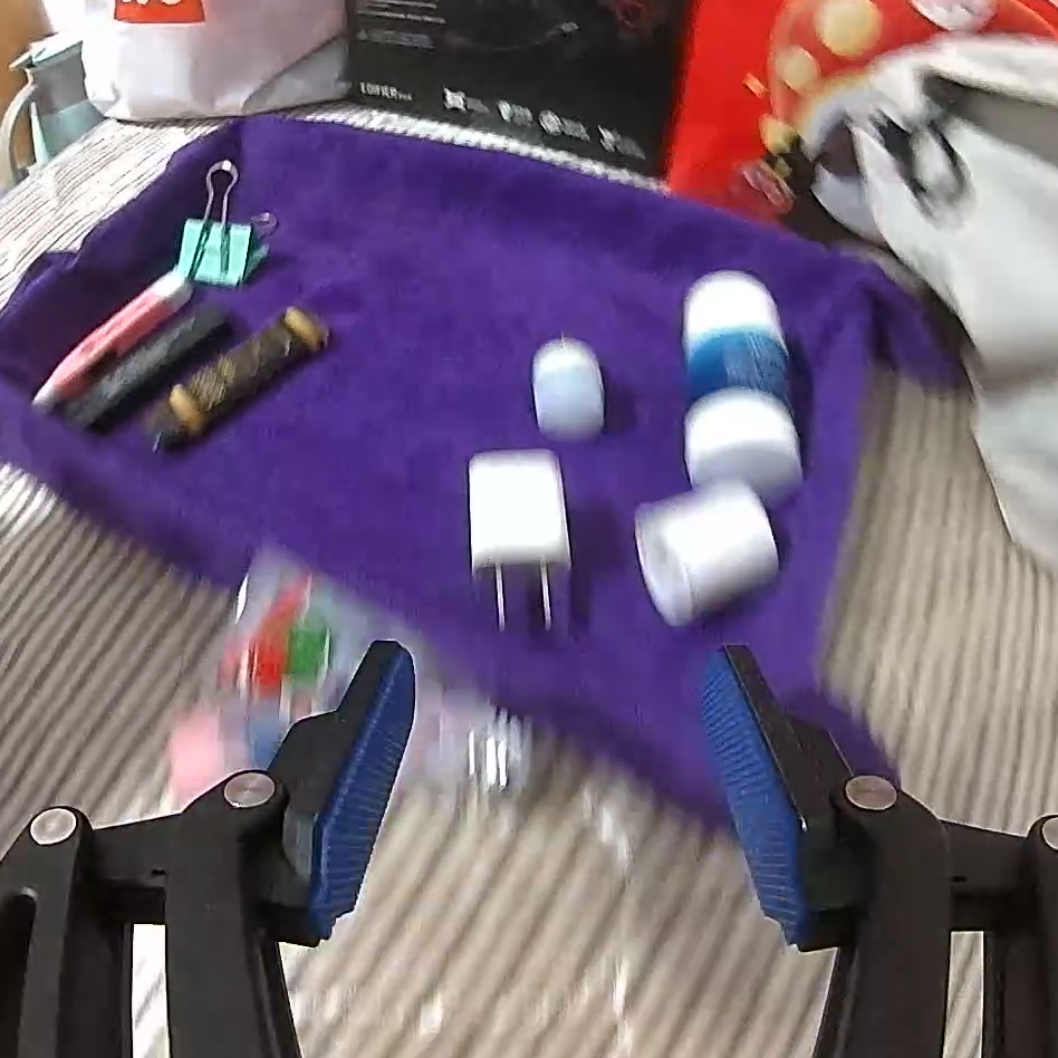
Question: Which half of the photo, left or right, would you crop off to get rid of the tape roll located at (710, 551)?
Answer: Right.

Question: If the photo were mistakenly rotated 180 degrees and then flipped top-to-bottom, which side of centre would the tape roll be on, right or left?
Answer: Left.

